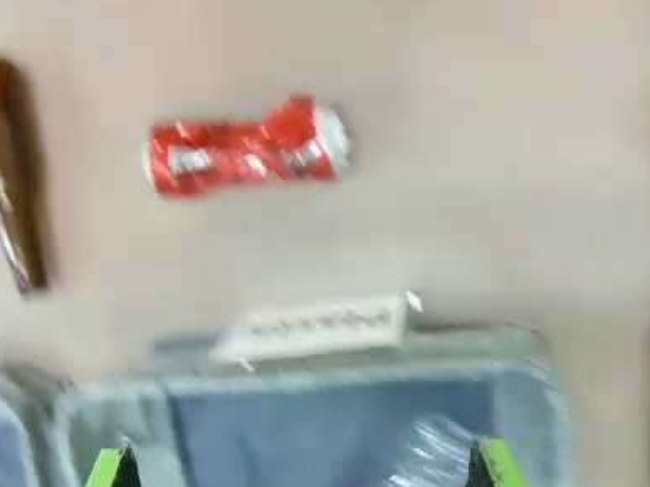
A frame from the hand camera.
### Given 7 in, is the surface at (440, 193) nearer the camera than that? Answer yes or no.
No

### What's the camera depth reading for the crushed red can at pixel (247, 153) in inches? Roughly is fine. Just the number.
14

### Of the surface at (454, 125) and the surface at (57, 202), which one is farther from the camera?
surface at (57, 202)

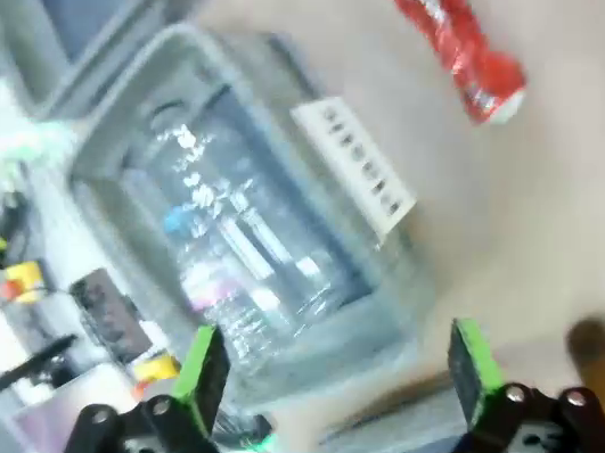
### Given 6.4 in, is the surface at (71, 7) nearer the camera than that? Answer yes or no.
No

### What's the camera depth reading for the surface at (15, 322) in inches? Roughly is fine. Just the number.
29

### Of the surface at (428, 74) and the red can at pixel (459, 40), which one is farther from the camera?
surface at (428, 74)

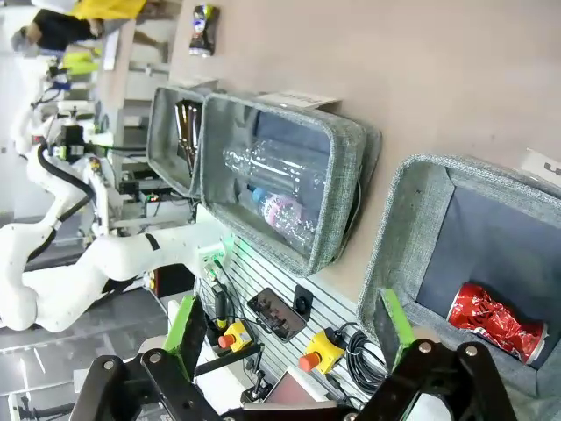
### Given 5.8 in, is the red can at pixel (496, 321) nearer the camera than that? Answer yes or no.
No

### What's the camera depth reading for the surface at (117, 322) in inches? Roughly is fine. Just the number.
149

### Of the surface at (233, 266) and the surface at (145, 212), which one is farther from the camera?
surface at (145, 212)

